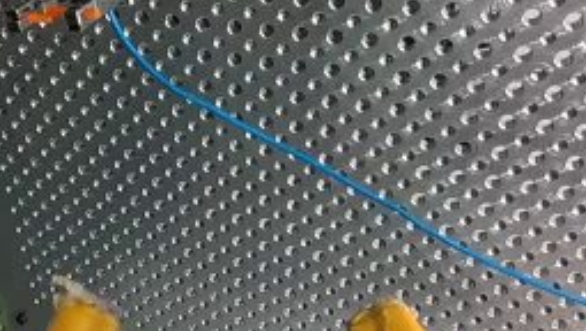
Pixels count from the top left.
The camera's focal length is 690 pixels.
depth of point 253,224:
0.488 m.
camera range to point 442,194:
0.440 m.
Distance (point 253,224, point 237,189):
0.029 m.
